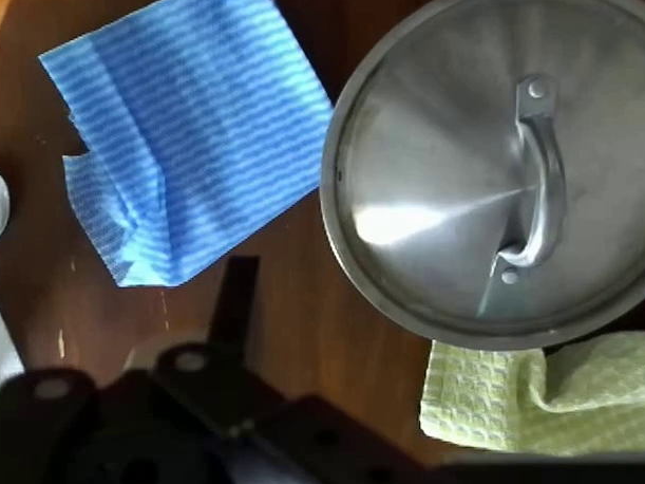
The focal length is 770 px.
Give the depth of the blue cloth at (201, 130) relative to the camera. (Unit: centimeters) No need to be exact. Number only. 43
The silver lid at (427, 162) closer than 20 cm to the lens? No.
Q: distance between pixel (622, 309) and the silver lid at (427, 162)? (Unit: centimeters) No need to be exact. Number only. 13
